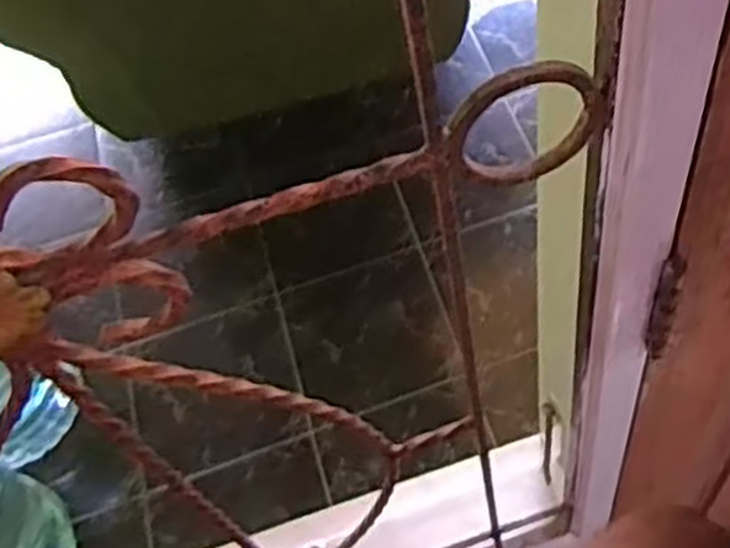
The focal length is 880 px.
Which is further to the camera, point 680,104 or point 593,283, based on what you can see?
point 593,283

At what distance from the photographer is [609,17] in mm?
364

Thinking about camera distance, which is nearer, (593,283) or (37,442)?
(593,283)

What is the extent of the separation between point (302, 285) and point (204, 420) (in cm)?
30.8

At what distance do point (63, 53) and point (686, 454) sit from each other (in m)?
1.50

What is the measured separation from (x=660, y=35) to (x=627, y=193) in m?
0.12

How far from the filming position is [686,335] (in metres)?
0.64

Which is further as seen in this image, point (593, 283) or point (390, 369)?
point (390, 369)

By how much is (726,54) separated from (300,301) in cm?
146.9

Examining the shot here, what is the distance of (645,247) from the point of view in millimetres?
528

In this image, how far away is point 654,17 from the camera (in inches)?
13.73

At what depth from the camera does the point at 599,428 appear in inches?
31.22

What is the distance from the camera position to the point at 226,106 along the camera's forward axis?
81.80 inches

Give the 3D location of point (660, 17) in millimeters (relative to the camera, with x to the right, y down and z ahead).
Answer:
(123, -107, 348)

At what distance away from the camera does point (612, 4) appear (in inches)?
14.07

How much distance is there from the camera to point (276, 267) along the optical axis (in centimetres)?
182.6

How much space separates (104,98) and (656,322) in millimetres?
1642

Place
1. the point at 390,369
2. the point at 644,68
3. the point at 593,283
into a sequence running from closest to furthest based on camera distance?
1. the point at 644,68
2. the point at 593,283
3. the point at 390,369

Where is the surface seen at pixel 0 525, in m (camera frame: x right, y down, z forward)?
(-0.524, 0.361, 1.451)

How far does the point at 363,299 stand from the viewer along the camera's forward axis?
1781 mm

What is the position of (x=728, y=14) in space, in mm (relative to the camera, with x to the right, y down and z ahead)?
(156, -111, 353)

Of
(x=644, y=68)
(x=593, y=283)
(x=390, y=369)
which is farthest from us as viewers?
(x=390, y=369)

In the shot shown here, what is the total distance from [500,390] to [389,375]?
0.715ft
